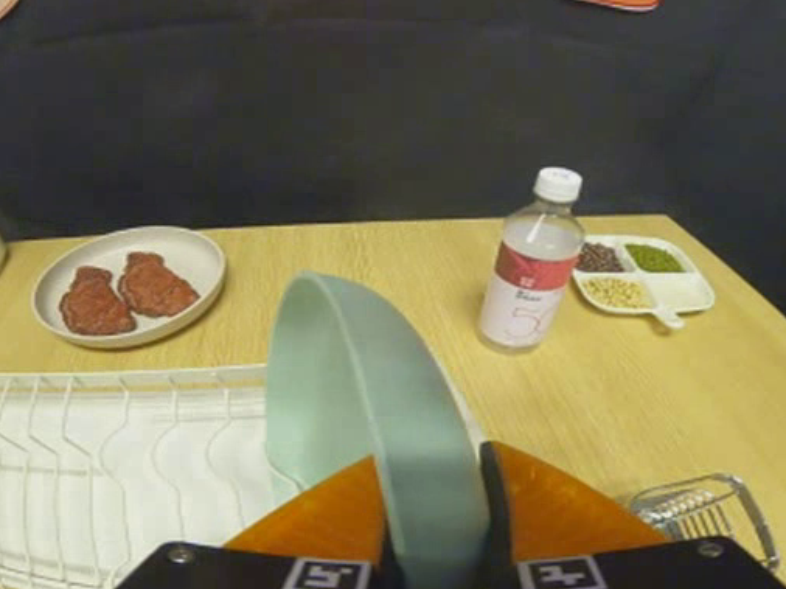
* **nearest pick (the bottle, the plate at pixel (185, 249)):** bottle
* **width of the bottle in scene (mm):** 58
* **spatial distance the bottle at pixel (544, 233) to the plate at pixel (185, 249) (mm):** 384
